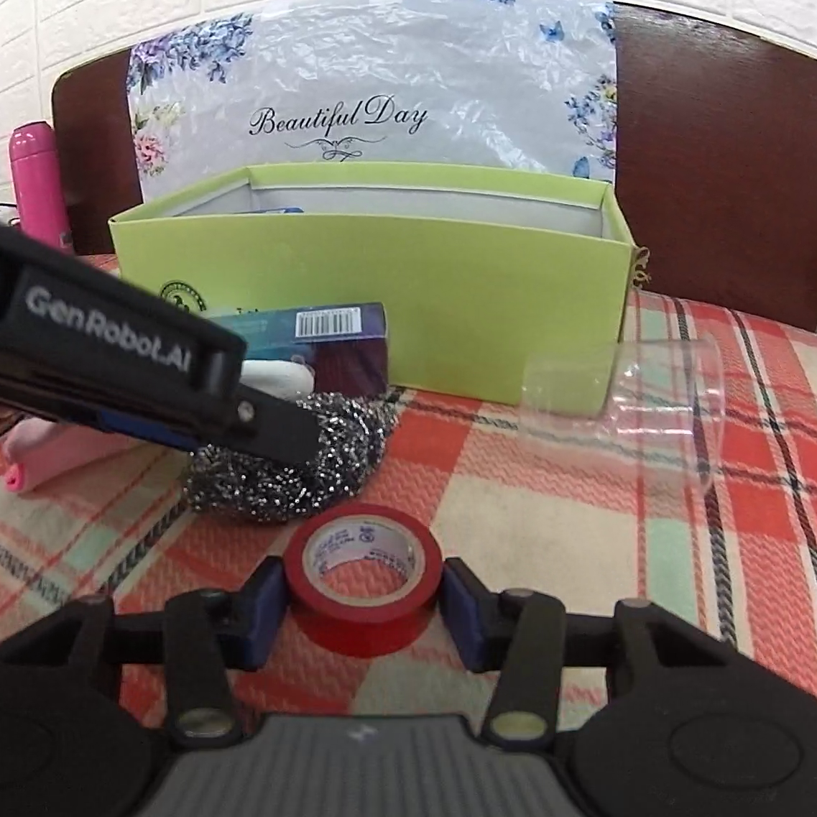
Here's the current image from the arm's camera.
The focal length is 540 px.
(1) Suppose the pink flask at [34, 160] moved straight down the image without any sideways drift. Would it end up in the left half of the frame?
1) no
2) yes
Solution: 2
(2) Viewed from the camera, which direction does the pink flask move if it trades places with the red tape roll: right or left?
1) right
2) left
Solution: 1
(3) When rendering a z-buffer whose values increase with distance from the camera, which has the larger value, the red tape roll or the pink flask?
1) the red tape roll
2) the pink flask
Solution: 2
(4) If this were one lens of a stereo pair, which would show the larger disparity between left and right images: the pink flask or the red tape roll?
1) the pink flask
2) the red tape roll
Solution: 2
